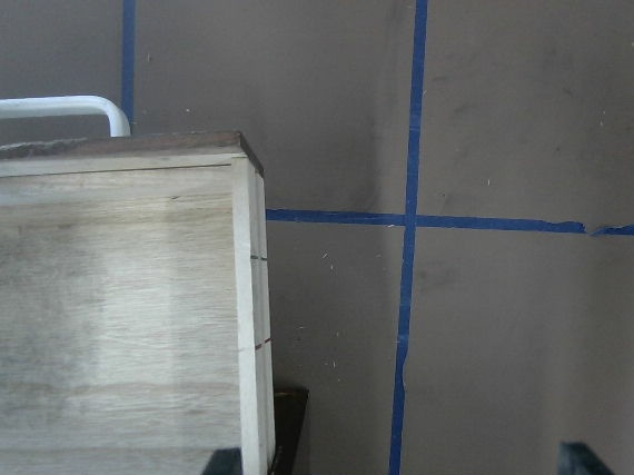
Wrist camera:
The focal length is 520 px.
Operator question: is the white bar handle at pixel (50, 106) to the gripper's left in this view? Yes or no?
yes
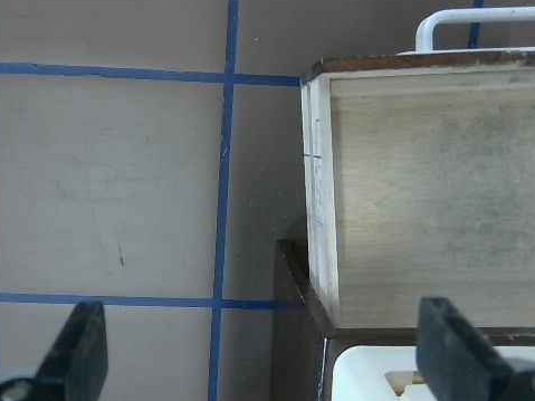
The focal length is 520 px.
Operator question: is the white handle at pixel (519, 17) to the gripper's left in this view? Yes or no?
no
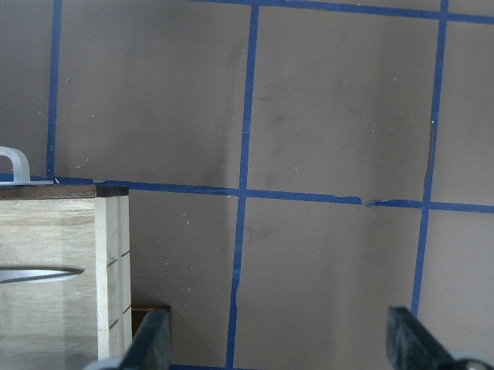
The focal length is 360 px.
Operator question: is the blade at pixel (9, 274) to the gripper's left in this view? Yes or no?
yes
